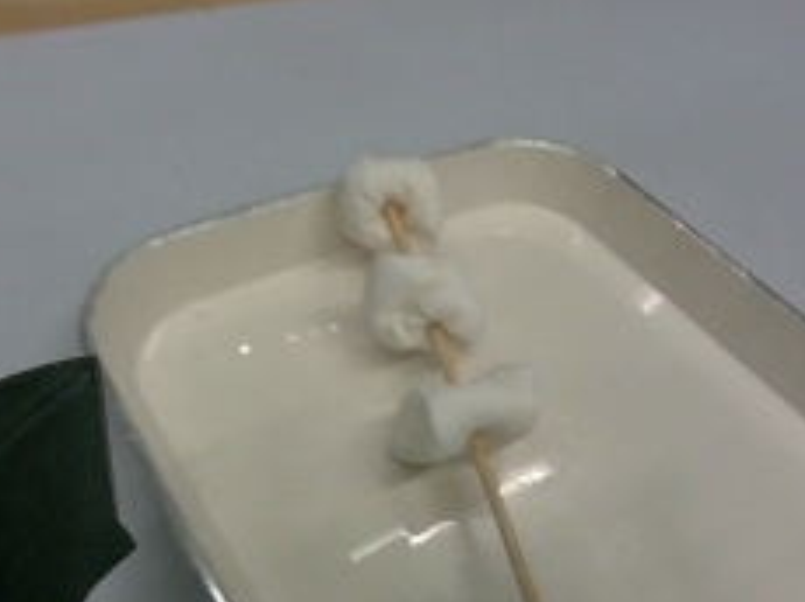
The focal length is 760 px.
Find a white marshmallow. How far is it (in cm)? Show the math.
Location: (491, 404)
Edges: (392, 435), (537, 395)
Size in the image = √((537 − 392)² + (435 − 395)²) = 150 px
True size ≈ 3.2 cm
Distance from the camera = focal length × true size ÷ size in the image = 760 × 3.2 ÷ 150 = 16.2 cm
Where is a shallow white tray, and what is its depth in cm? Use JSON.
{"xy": [670, 484], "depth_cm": 16.8}
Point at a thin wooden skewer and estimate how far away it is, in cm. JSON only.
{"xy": [446, 351], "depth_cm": 18.0}
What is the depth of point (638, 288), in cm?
21.0
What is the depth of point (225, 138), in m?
0.238
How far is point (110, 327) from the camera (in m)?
0.163
